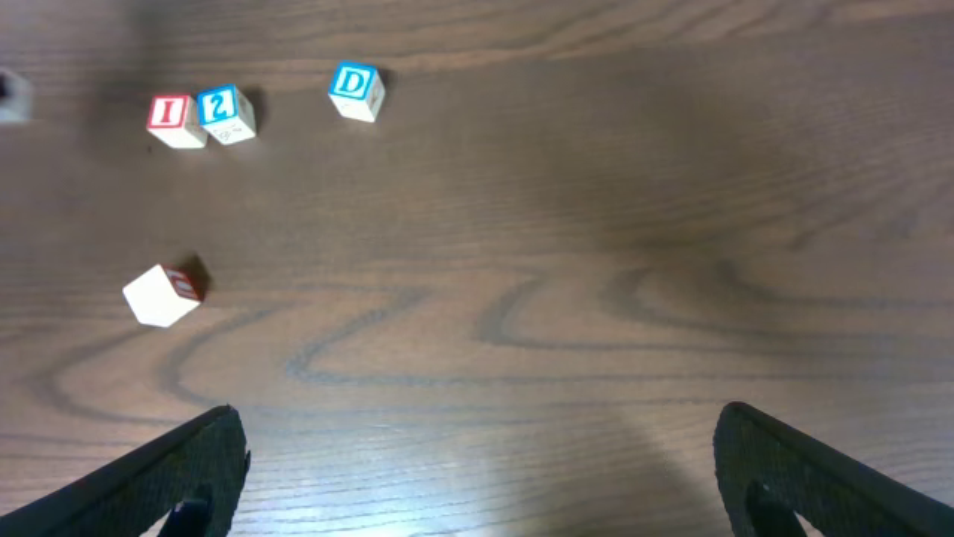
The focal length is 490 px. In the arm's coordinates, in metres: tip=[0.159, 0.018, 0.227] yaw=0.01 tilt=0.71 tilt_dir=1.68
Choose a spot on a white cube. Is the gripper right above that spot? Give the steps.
White cube: pixel (160, 293)
Spot straight below the gripper: (501, 414)
Error right in the picture ≈ -0.237 m
Error up in the picture ≈ 0.078 m
Picture right, in the arm's axes = (cos(yaw), sin(yaw)) = (cos(0.01), sin(0.01)) = (1.000, 0.010)
Picture up, in the arm's axes = (-sin(yaw), cos(yaw)) = (-0.010, 1.000)
Move = error right × picture right + error up × picture up = -0.237 × (1.000, 0.010) + 0.078 × (-0.010, 1.000) = (-0.238, 0.076) m
Target = tip + move = (0.159, 0.018) + (-0.238, 0.076) = (-0.079, 0.094) m
Distance to move = √((-0.238)² + 0.076²) = 0.250 m
Lined up (within 0.02 m)? 0.250 ≥ 0.02, so no
